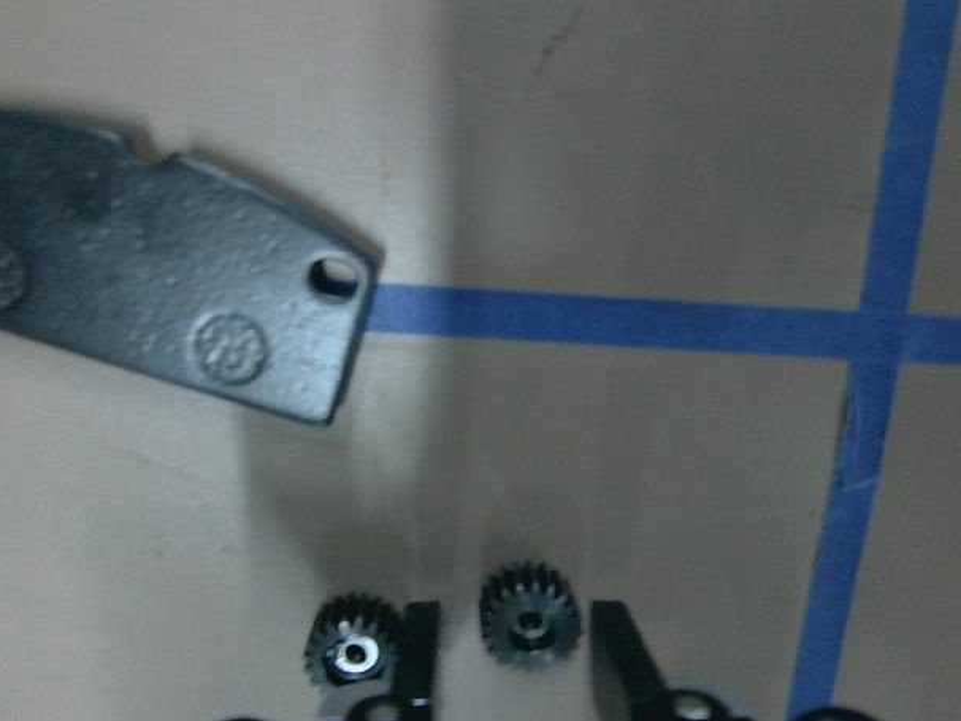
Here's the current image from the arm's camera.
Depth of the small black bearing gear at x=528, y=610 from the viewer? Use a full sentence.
By my estimate, the small black bearing gear at x=528, y=610 is 15.5 centimetres from the camera.
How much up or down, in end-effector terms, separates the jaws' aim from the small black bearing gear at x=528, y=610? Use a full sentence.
In the tool frame, the up-or-down offset from the tool line to the small black bearing gear at x=528, y=610 is 1.0 centimetres up.
